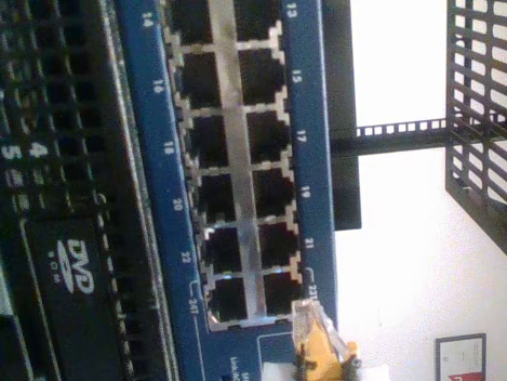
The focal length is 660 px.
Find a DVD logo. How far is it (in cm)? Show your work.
Position in the image: (76, 273)
Endpoints: (69, 239), (80, 290)
Apparent size = sqrt((80 - 69)^2 + (290 - 239)^2) = 52 px
Real size: about 1.2 cm
Depth = focal length * real size / apparent size = 660 * 1.2 / 52 = 15.2 cm
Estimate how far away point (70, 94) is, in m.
0.135
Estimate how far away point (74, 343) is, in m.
0.156
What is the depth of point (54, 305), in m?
0.152
